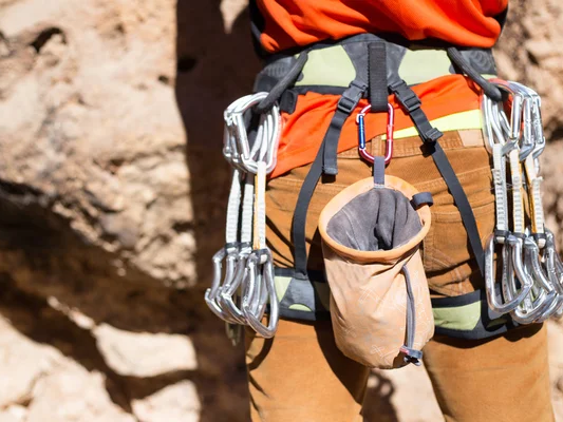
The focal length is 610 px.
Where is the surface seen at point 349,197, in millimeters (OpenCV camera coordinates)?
(111, -22, 1011)

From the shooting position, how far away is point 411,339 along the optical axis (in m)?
0.97

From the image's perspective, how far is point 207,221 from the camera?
164 centimetres

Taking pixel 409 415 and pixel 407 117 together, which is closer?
pixel 407 117

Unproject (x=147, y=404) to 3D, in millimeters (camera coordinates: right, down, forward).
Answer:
(-415, 600, 1902)

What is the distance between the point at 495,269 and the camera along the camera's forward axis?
110 cm

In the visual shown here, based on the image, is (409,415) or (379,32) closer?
(379,32)

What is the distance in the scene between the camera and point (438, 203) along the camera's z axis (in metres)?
1.05

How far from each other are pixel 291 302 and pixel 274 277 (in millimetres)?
54

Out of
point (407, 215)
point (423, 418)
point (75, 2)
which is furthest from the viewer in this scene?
point (423, 418)

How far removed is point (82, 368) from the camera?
6.33ft

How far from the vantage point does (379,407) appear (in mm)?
1868

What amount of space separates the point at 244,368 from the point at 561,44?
126 cm

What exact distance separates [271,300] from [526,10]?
3.18 ft

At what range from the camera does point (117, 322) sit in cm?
184

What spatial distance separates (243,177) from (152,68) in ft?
1.67

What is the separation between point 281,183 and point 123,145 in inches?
21.4

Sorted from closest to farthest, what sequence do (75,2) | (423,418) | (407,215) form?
(407,215) → (75,2) → (423,418)

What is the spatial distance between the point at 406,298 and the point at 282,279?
25 centimetres

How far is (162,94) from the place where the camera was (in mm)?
1507

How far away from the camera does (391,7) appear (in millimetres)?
1007

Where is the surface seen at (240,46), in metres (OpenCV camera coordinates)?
(-0.10, -0.41, 1.54)

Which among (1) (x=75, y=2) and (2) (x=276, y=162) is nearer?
(2) (x=276, y=162)
